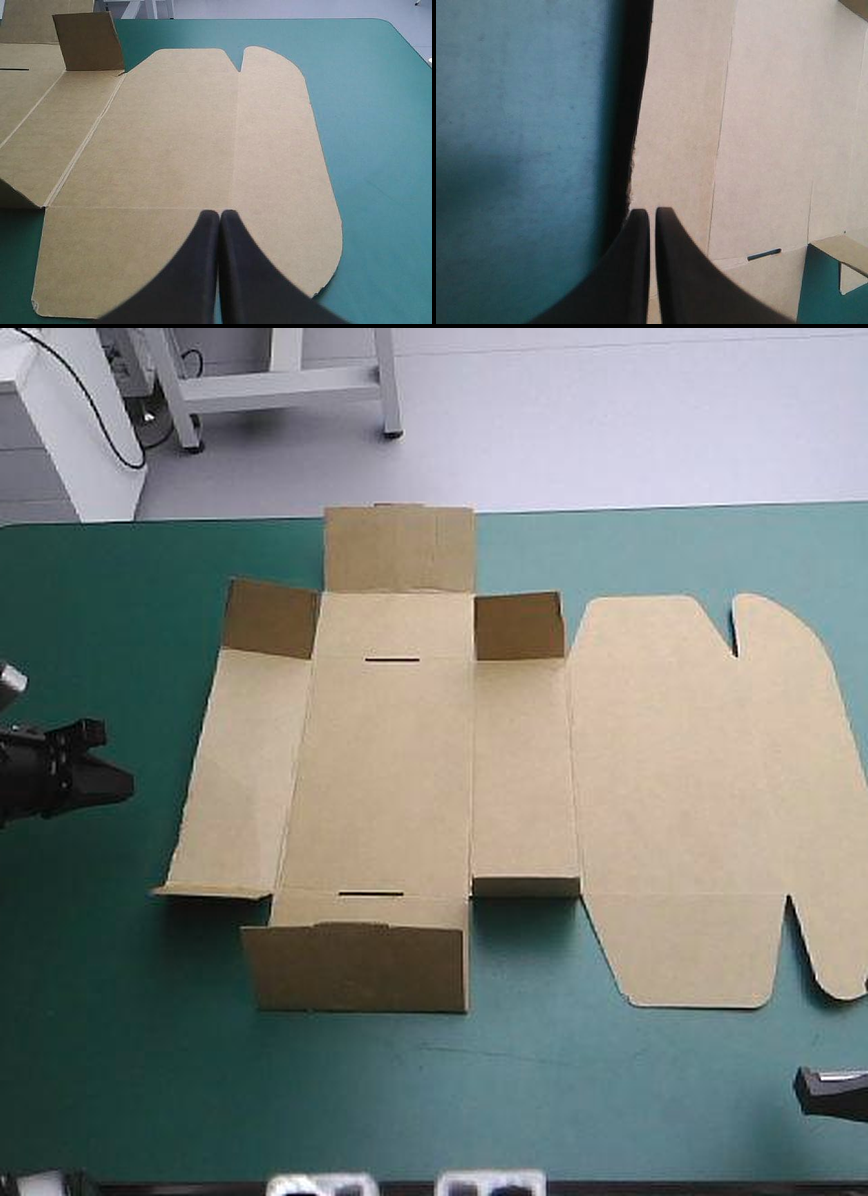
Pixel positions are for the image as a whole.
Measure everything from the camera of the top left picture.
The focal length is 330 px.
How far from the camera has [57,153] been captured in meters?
0.318

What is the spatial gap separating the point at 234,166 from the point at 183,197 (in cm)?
5.5

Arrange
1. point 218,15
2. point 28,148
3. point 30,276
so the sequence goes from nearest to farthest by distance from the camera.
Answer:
point 30,276, point 28,148, point 218,15

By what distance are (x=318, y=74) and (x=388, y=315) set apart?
29.3 cm

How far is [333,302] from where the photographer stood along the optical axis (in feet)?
0.705

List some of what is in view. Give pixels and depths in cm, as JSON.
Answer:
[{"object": "lid panel", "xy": [203, 148], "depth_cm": 31.8}]

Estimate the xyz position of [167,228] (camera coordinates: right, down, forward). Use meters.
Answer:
(-0.036, 0.061, 0.251)

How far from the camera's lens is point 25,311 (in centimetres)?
21.1

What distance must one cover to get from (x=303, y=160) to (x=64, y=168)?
21.7 centimetres

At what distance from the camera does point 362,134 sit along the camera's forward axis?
1.125 ft

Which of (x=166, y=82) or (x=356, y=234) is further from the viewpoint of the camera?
(x=166, y=82)

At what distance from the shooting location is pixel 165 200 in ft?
0.888

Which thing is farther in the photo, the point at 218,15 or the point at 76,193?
the point at 218,15

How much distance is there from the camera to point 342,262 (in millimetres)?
236

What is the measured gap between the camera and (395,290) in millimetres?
221

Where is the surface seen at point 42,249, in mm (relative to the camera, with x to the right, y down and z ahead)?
(-125, 74, 243)

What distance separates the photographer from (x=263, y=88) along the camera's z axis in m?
0.396

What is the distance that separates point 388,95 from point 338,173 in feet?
0.499
